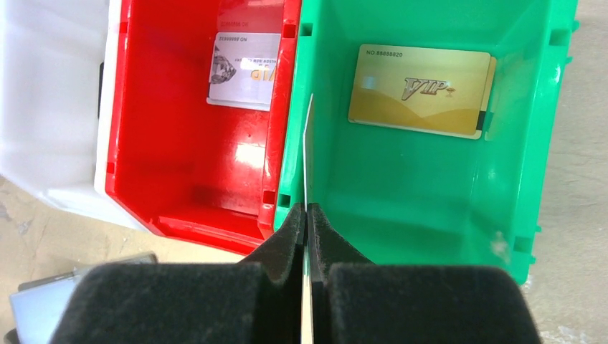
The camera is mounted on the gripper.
(1) Which object, the surface at column 16, row 211 or the surface at column 47, row 100, has more distance to the camera?
Solution: surface at column 16, row 211
(2) how far apart the surface at column 86, row 208 and the surface at column 431, row 241
Use cm. Round it.
Solution: 27
(3) Checking: how far is the surface at column 66, row 176 from the surface at column 117, row 215, in cm? Round it.
Solution: 7
(4) How far is the surface at column 117, row 215 from me, looking through this camera, in cm? Round it.
Solution: 25
